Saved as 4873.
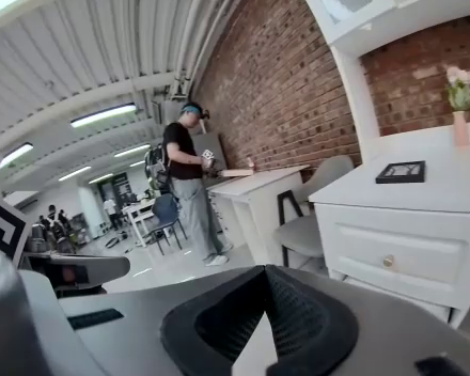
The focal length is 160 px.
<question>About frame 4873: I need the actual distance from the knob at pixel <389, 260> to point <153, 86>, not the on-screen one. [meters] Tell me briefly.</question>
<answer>About 3.52 meters.</answer>
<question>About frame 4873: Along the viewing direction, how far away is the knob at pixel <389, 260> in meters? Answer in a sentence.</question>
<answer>The depth is 0.21 meters.</answer>
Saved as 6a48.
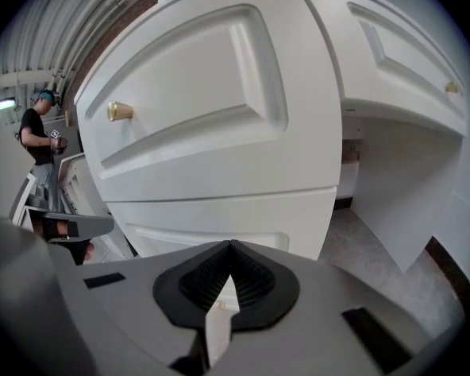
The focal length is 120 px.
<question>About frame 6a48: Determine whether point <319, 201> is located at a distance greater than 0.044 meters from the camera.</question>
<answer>yes</answer>
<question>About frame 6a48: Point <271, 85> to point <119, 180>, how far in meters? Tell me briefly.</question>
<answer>Close to 0.21 meters.</answer>
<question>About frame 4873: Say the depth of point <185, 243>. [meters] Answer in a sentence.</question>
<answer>That's 2.45 meters.</answer>
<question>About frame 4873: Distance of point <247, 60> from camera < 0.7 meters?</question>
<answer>no</answer>
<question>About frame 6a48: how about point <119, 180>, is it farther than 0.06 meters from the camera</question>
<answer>yes</answer>
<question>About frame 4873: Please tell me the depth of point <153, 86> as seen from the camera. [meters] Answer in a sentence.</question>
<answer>That's 2.52 meters.</answer>
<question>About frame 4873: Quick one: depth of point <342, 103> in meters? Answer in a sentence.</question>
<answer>It's about 0.75 meters away.</answer>
